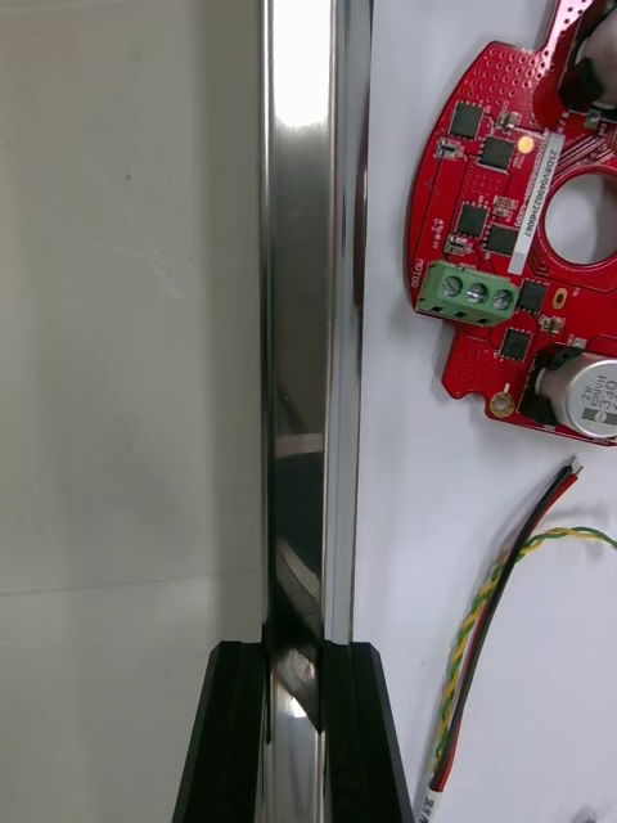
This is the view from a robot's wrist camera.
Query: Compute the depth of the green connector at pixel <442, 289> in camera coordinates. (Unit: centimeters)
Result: ~9.3 centimeters.
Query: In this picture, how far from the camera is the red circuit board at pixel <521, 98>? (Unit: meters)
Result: ~0.097 meters.
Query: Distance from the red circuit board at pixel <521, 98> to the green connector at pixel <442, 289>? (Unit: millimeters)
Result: ~42 millimeters.
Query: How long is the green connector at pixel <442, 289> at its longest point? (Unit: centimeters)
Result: ~1.7 centimeters.
